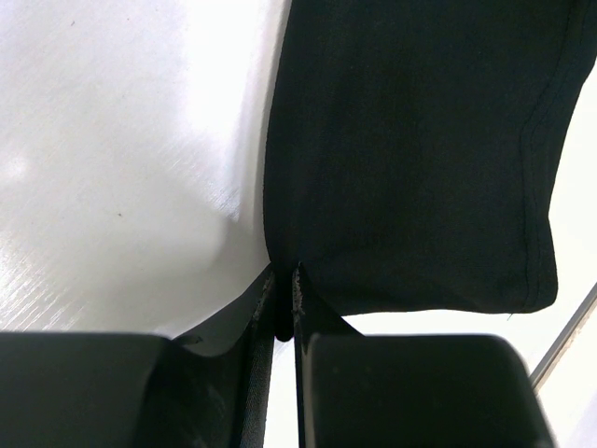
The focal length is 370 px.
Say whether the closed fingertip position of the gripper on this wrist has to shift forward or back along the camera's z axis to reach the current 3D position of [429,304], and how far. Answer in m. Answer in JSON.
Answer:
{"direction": "forward", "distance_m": 0.030}

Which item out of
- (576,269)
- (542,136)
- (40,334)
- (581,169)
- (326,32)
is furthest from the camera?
(576,269)

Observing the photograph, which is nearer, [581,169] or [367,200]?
[367,200]

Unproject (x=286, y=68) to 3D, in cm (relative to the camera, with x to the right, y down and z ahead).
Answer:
(-0.4, -5.3, 12.1)

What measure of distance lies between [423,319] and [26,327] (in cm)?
18.8

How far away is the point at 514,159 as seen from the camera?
188 mm

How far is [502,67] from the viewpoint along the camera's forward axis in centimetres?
16.8

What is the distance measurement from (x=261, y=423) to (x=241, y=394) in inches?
1.53

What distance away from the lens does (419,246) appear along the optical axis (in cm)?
16.9

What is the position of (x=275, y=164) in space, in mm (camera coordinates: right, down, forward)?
(-8, -22, 128)

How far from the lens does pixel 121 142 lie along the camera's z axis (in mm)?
108

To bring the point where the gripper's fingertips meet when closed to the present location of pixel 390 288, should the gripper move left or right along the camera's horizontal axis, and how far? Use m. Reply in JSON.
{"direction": "right", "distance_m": 0.047}

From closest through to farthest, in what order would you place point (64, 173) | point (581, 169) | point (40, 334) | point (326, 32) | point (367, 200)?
1. point (40, 334)
2. point (64, 173)
3. point (326, 32)
4. point (367, 200)
5. point (581, 169)

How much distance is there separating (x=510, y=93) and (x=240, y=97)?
135 millimetres

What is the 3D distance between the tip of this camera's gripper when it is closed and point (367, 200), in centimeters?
4.4

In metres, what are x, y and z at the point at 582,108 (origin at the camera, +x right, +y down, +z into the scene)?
(0.177, -0.074, 0.226)

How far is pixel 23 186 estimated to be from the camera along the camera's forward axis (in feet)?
0.324

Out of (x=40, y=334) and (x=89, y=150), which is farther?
(x=89, y=150)

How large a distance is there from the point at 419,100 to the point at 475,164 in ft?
0.158

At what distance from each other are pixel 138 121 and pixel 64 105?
0.019 meters

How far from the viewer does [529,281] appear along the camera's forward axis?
0.654 feet

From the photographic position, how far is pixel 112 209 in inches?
4.42

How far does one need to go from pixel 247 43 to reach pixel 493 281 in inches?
6.58

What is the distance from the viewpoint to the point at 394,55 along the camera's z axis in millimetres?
140

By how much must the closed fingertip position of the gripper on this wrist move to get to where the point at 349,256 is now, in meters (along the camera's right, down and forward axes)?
(0.027, -0.005, 0.002)

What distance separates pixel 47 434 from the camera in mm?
29

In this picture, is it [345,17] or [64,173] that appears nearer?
[64,173]
